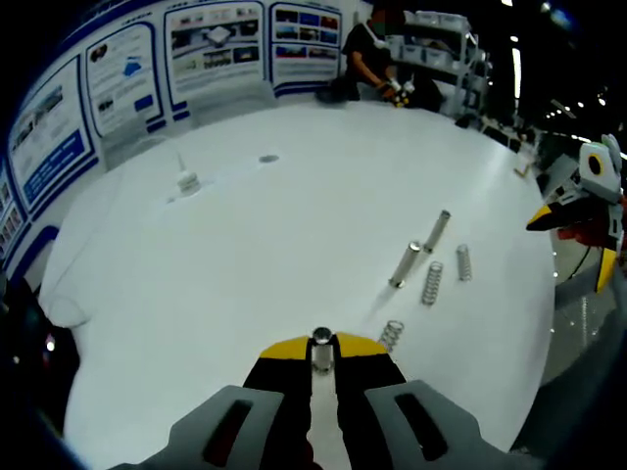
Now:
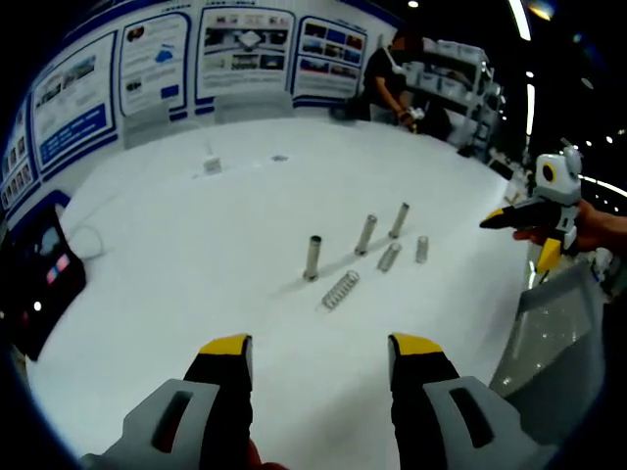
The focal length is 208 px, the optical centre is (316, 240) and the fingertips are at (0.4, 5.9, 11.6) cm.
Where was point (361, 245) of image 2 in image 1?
[399, 275]
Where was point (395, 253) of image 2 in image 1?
[437, 274]
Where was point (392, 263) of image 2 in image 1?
[437, 290]
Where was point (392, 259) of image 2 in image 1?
[436, 285]
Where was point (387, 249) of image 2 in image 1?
[427, 271]
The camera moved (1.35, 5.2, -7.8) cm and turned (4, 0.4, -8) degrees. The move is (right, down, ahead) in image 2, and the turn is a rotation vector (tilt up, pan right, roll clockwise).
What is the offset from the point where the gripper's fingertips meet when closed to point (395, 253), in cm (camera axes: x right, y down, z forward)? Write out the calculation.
Match in image 1: (437, 274)
Lens distortion: too large to triangulate
Depth by eye ≈ 27.2 cm
Right of the camera ≈ 10.8 cm
Down from the camera ≈ 1.8 cm
From the fingertips = (right, down, depth) - fingertips = (10.8, 1.8, 27.2) - (0.4, 5.9, 11.6) = (10.4, -4.1, 15.6) cm
Between the fingers? no
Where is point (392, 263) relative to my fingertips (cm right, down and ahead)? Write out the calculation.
Match in image 1: (437, 290)
Lens distortion: too large to triangulate
Depth by eye ≈ 26.0 cm
Right of the camera ≈ 9.9 cm
Down from the camera ≈ 3.1 cm
From the fingertips = (right, down, depth) - fingertips = (9.9, 3.1, 26.0) - (0.4, 5.9, 11.6) = (9.5, -2.8, 14.4) cm
Between the fingers? no
